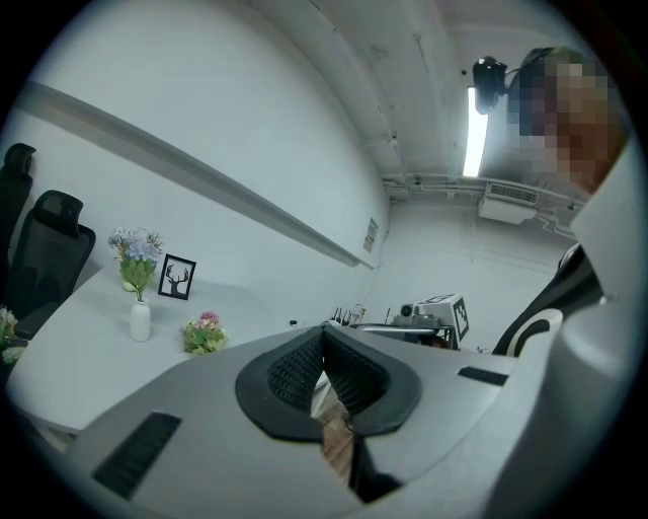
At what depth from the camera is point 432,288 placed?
2.266m

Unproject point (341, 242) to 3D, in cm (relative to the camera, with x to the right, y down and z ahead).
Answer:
(25.0, -16.2, 189.3)

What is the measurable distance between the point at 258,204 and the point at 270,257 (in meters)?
0.481

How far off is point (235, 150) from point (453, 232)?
3.355 metres

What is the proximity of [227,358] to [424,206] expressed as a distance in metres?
3.631

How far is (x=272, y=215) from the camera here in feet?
4.179

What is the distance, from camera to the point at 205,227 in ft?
2.919

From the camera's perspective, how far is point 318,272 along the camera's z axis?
1.886 metres

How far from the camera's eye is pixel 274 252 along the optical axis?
1369 millimetres

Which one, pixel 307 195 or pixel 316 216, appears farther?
pixel 316 216

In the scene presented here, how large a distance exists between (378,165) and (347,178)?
101.4cm

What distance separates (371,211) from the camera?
2.397m

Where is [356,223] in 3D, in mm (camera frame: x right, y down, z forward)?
(498, -456, 2104)

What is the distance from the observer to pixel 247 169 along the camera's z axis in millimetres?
888

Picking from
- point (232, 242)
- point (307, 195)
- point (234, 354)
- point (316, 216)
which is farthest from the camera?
point (316, 216)

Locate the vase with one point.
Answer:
[140, 319]

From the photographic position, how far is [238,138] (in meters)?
0.779

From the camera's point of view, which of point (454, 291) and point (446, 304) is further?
point (454, 291)
